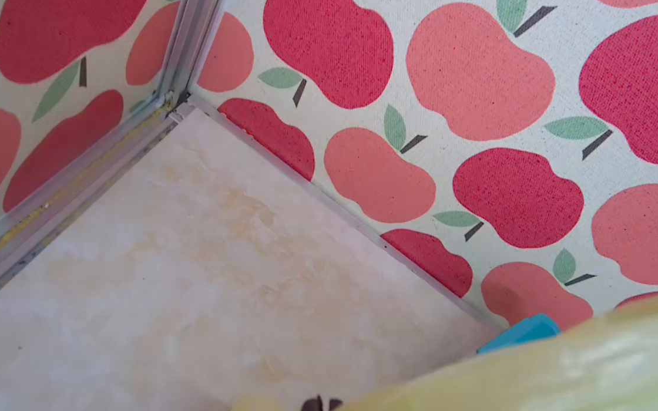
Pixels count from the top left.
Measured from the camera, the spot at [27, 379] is 33.5 centimetres away.
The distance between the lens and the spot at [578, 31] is 43.4 centimetres.
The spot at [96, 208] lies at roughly 43.6 centimetres from the camera.
